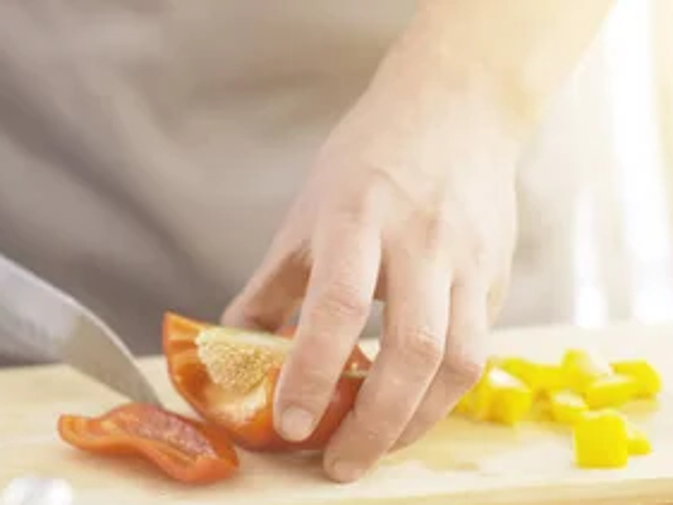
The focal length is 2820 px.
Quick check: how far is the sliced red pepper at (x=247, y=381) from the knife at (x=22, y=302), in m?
0.13
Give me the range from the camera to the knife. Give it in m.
1.28
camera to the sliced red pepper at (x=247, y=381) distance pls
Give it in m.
1.20
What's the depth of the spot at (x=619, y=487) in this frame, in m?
1.15
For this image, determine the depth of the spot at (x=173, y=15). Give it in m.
1.38
